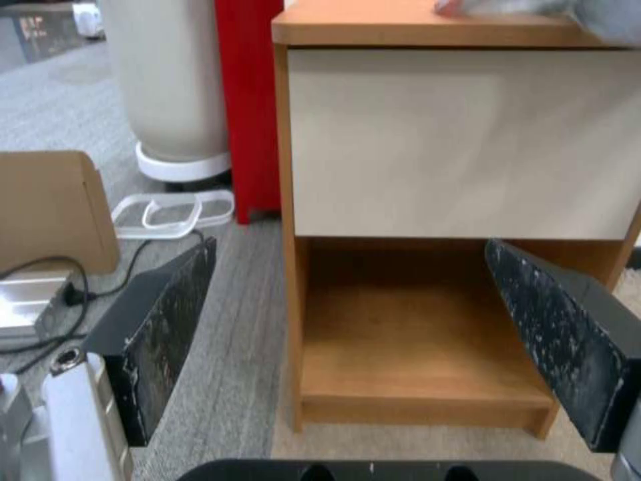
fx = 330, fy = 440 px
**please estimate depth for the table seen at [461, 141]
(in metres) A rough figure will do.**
0.31 m from the camera.

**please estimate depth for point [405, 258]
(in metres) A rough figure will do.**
0.69 m from the camera.

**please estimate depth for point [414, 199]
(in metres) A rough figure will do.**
0.34 m from the camera.

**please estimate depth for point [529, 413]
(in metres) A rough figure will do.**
0.49 m from the camera.

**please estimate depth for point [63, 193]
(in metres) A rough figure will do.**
0.69 m from the camera.

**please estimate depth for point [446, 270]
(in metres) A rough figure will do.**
0.66 m from the camera.

